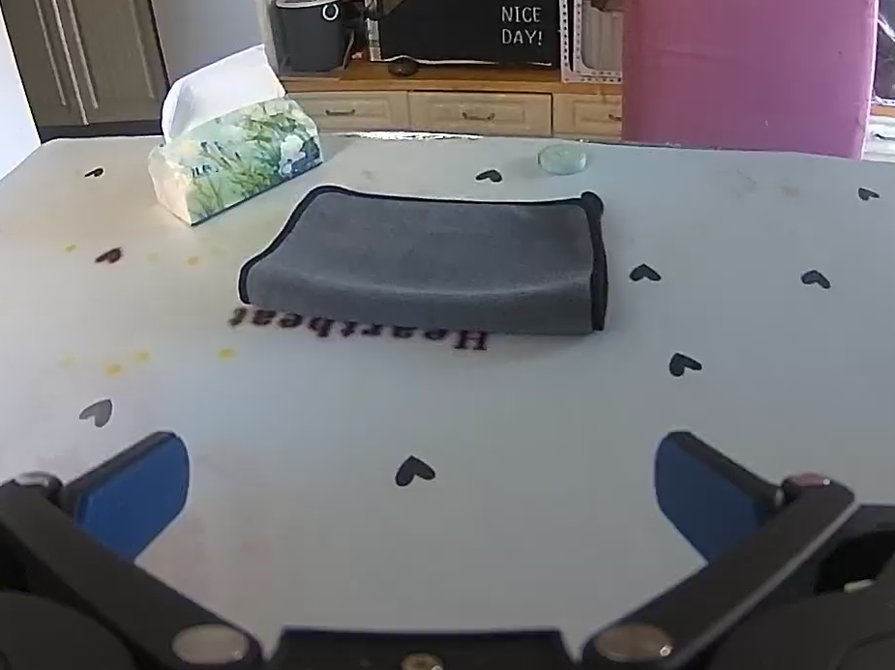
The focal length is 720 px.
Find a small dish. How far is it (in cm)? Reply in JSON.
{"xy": [561, 160], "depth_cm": 78.4}
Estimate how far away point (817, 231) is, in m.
0.647
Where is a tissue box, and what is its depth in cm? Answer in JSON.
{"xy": [235, 156], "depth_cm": 74.2}
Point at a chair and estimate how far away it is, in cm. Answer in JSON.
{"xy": [749, 54], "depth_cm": 184.6}
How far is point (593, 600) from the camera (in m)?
0.369
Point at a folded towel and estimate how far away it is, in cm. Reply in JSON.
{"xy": [432, 261], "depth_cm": 63.2}
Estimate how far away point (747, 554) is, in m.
0.068
